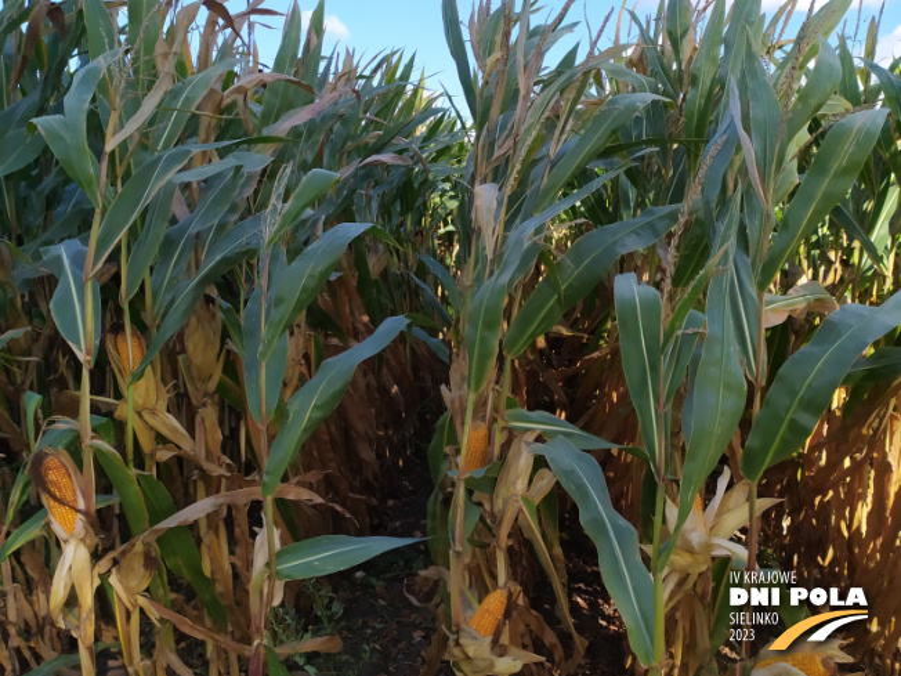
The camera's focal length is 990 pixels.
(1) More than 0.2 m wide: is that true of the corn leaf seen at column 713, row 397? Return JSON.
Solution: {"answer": false}
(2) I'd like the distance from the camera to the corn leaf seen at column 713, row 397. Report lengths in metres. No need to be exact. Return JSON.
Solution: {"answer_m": 1.9}
